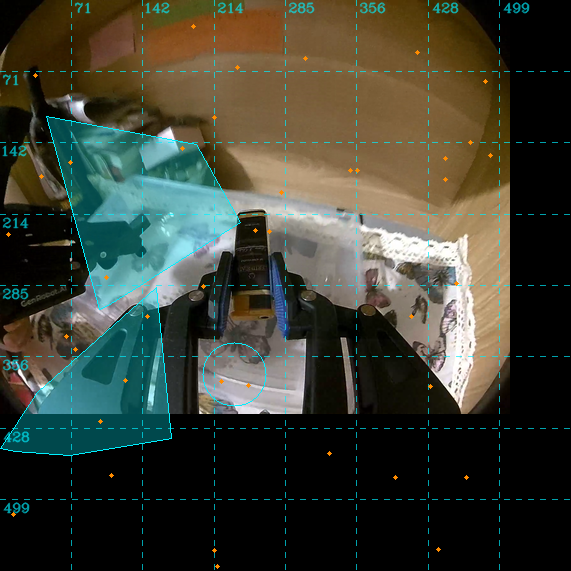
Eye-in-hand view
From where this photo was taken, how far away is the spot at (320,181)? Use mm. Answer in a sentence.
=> It's about 279 mm away.
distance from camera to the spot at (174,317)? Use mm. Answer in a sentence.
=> It's roughly 61 mm from the lens.
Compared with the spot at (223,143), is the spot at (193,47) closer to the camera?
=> yes
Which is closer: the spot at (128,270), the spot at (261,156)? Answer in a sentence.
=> The spot at (128,270) is in front.
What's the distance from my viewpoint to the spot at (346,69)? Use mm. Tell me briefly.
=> 163 mm, roughly.
